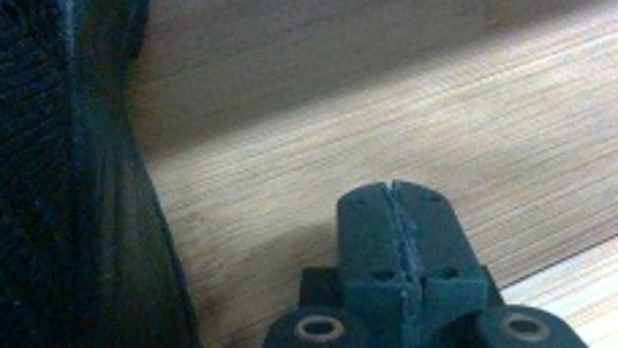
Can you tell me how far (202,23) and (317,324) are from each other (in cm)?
10.9

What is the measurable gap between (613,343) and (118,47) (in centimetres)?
12.0

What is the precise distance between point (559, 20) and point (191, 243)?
0.109 meters

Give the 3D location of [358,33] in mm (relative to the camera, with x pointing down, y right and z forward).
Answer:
(-36, 13, 154)

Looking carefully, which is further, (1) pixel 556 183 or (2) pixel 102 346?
(1) pixel 556 183

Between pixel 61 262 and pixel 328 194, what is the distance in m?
0.059

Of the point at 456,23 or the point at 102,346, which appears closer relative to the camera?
the point at 102,346

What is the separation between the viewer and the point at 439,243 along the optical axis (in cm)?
8.0

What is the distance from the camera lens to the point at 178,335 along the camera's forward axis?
92mm

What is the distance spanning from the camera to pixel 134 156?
0.128 m

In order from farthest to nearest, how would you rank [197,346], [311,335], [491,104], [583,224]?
[491,104]
[583,224]
[197,346]
[311,335]

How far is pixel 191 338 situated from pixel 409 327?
0.041m

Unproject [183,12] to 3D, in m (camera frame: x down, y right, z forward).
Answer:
(-0.043, -0.033, 0.161)

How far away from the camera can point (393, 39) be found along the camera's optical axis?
15.2 centimetres

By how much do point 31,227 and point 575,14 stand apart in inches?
5.44

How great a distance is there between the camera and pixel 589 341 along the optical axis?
4.09 inches

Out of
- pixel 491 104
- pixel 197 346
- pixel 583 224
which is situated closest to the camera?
pixel 197 346

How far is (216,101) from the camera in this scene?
0.465 feet

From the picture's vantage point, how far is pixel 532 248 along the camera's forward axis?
0.114 m

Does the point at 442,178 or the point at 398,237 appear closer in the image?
the point at 398,237

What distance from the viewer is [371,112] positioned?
0.451 ft

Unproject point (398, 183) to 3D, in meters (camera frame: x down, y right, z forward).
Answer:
(0.002, 0.015, 0.097)

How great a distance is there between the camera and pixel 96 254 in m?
0.084
